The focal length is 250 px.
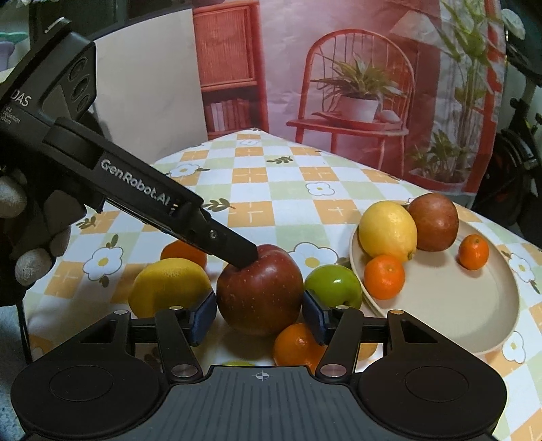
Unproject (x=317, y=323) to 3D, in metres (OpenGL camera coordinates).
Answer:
(0.026, -0.038, -0.107)

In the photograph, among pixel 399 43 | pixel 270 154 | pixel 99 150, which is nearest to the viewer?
pixel 99 150

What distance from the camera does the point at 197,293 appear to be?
163 millimetres

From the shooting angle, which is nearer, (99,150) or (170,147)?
(99,150)

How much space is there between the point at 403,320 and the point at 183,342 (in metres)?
0.08

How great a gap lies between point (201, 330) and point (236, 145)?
47.5cm

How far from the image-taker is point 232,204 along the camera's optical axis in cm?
33.0

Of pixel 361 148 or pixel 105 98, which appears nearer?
pixel 361 148

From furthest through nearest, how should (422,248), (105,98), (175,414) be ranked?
(105,98) → (422,248) → (175,414)

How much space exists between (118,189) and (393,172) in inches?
39.78

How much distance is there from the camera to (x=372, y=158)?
2.783ft

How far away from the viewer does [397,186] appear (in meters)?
0.36

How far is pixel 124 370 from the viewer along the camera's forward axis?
52 mm

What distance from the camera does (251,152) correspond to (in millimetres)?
474

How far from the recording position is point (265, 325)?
5.26 inches

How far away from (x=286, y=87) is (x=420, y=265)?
27.86 inches

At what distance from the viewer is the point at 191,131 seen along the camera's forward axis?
1.09 metres

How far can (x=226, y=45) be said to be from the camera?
0.61m

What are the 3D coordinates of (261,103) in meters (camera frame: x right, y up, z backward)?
(0.003, 0.434, -0.740)

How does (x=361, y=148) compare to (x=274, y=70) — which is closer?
(x=274, y=70)

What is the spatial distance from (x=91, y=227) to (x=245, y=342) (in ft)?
0.92

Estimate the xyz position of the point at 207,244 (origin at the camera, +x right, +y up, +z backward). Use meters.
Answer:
(-0.030, -0.004, -0.141)

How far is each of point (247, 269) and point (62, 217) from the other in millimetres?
113
